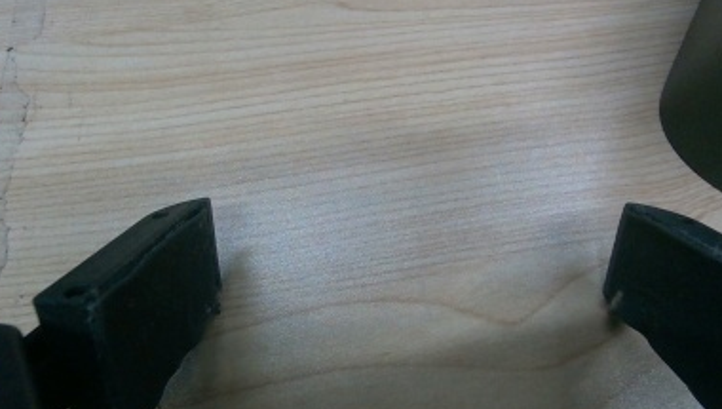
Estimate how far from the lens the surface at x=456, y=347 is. approx. 11.9 cm
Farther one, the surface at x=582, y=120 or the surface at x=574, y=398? the surface at x=582, y=120
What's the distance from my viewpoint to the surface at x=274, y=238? approx. 13.0 cm
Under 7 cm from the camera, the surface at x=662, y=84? no
